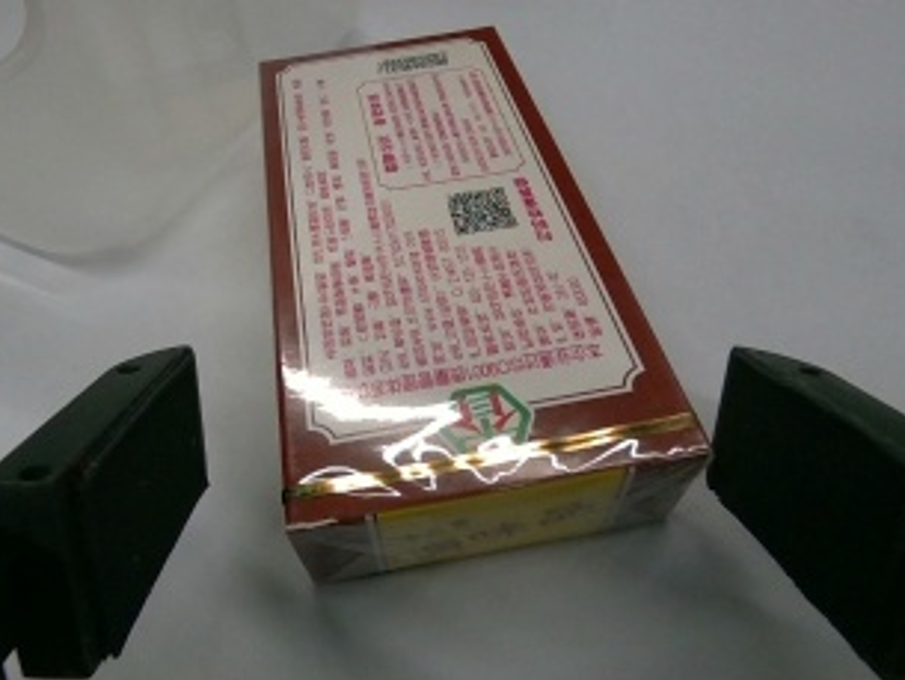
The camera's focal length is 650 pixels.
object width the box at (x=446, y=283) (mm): 58
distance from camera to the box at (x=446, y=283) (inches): 4
